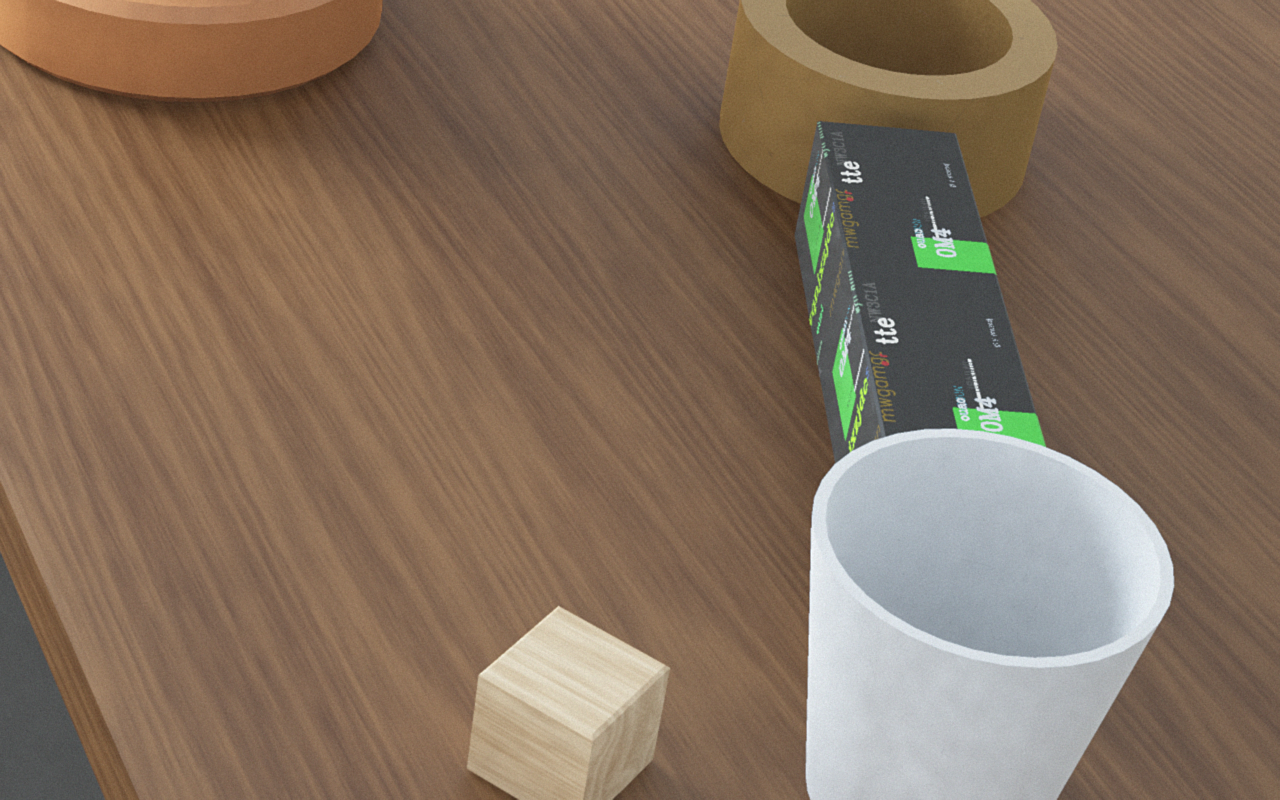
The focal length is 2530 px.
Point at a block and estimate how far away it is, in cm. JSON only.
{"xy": [566, 713], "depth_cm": 57.3}
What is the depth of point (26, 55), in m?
0.823
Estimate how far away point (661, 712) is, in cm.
60.0
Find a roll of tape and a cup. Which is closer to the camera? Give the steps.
Roll of tape: at (895, 38), depth: about 88.0 cm
Cup: at (978, 584), depth: about 61.5 cm
Compare the depths: 61.5 < 88.0
Closer: cup
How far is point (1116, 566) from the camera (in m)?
0.587
